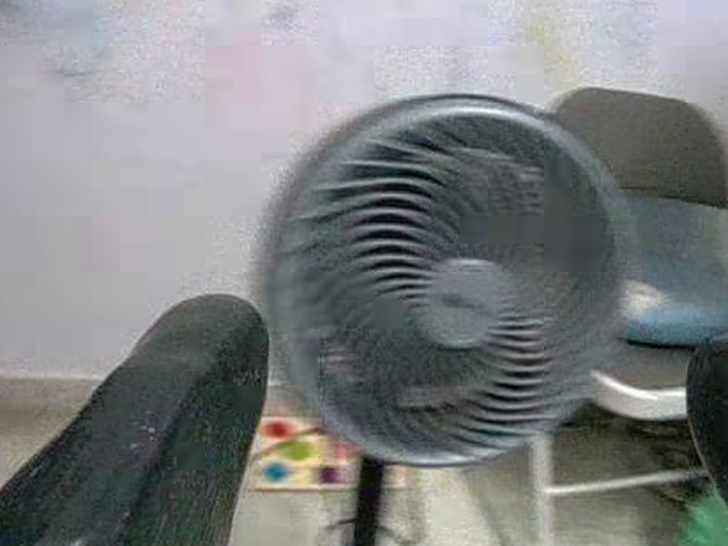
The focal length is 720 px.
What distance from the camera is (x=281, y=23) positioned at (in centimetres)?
106.6

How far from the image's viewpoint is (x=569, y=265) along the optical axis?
0.484m

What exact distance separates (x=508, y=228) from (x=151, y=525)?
42.2 cm

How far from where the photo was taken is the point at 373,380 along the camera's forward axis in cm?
47.8

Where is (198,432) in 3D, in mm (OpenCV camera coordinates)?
(-16, 16, 72)

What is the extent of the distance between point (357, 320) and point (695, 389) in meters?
0.369

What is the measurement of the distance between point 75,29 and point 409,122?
0.774m

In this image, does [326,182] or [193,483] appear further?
[326,182]

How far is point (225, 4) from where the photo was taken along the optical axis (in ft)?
3.430

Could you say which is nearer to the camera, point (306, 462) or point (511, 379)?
point (511, 379)

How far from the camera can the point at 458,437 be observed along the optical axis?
49.4 centimetres

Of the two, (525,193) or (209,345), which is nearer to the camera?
(209,345)

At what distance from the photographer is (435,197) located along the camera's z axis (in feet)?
1.475

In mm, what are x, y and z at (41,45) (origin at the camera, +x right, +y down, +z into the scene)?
(-437, -311, 1042)

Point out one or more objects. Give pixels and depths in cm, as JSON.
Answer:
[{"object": "fan", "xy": [449, 281], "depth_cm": 45.9}]

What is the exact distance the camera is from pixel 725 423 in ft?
0.294

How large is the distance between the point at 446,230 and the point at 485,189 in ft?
0.118

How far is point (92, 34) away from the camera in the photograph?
3.423 ft
